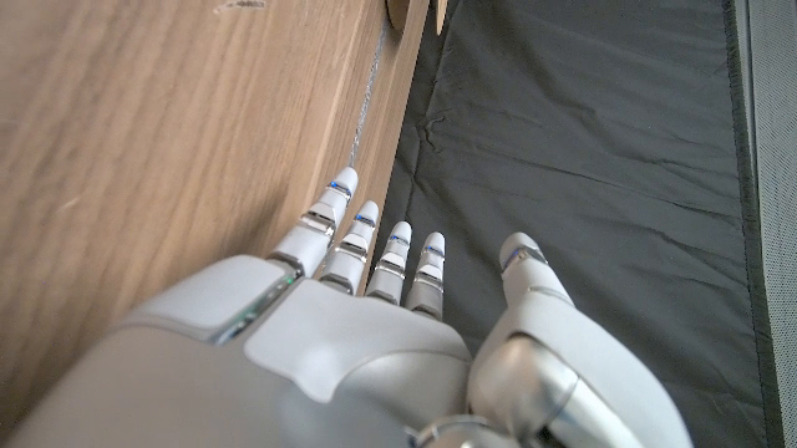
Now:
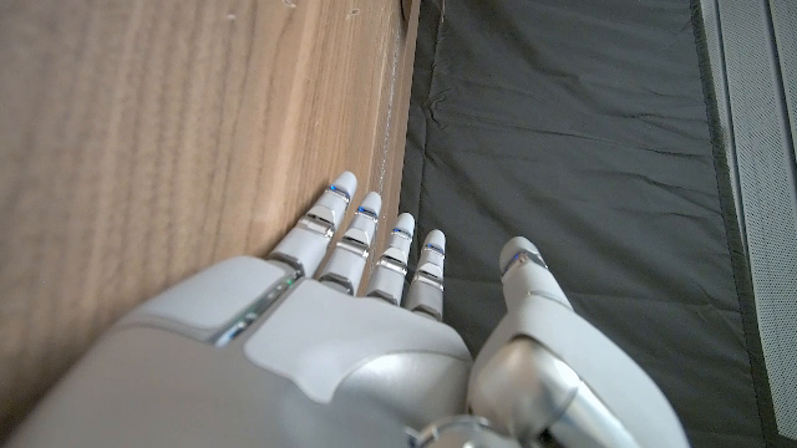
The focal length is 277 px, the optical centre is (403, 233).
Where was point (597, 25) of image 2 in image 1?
[621, 56]
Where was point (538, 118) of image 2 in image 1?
[546, 153]
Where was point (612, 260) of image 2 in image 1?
[616, 327]
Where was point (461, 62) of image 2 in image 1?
[466, 81]
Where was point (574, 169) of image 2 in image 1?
[582, 216]
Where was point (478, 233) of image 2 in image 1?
[465, 277]
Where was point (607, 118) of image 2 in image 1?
[624, 161]
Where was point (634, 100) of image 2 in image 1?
[656, 144]
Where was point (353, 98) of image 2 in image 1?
[249, 132]
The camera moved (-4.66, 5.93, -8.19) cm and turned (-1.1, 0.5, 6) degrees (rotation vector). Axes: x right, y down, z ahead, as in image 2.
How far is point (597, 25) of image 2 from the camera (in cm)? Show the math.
Same point in image 1: (621, 56)
Lens distortion: small, but non-square pixels can throw off triangulation
Depth ≈ 76.9 cm
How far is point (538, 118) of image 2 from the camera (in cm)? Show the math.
Same point in image 1: (546, 153)
Lens distortion: small, but non-square pixels can throw off triangulation
Depth ≈ 70.9 cm
